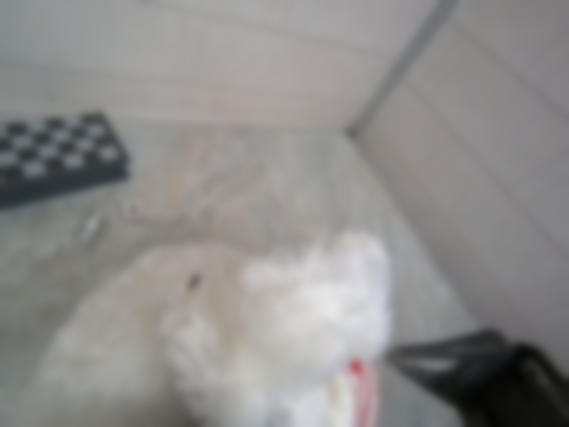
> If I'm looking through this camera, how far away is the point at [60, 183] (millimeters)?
397 mm
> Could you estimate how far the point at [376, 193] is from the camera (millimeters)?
794 mm
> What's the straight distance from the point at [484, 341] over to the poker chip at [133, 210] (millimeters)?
463 mm
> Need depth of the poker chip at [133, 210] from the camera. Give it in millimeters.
444 mm
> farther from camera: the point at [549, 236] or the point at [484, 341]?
The point at [549, 236]
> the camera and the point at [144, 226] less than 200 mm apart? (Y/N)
N
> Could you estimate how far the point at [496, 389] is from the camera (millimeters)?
232 mm
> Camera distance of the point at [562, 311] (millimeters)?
618 mm
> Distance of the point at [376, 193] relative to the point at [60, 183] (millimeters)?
702 mm
